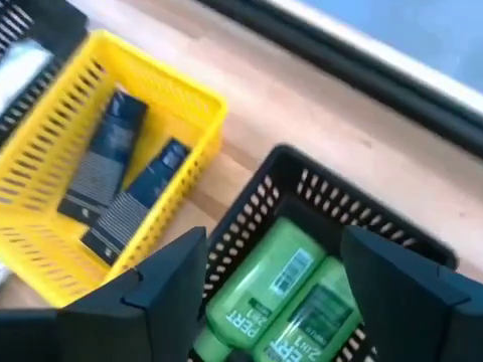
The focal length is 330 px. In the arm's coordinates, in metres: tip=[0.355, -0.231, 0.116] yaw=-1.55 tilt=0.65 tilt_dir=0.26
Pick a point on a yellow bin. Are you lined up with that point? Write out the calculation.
Yellow bin: pixel (31, 191)
Spot straight below the gripper: (294, 251)
Gap right in the image ~ -0.184 m
Gap up in the image ~ 0.043 m
Image right, in the arm's axes = (cos(yaw), sin(yaw)) = (cos(-1.55), sin(-1.55)) = (0.021, -1.000)
Image up, in the arm's axes = (-sin(yaw), cos(yaw)) = (1.000, 0.021)
Move = gap right * image right + gap up * image up = -0.184 * (0.021, -1.000) + 0.043 * (1.000, 0.021) = (0.039, 0.185) m
Goal = tip + move = (0.355, -0.231) + (0.039, 0.185) = (0.394, -0.046) m
Distance to move = sqrt(0.039**2 + 0.185**2) = 0.189 m
Lined up (within 0.02 m)? 0.189 >= 0.02, so no
